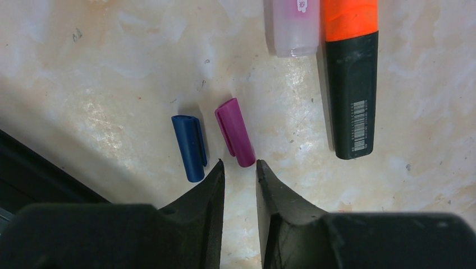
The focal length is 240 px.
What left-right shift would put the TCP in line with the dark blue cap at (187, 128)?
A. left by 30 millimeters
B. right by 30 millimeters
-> A
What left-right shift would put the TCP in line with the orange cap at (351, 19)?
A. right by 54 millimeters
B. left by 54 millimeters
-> A
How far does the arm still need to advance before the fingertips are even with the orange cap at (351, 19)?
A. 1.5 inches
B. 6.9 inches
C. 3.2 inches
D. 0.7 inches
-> A
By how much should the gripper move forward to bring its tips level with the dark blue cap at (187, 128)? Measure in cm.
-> 0.8 centimeters
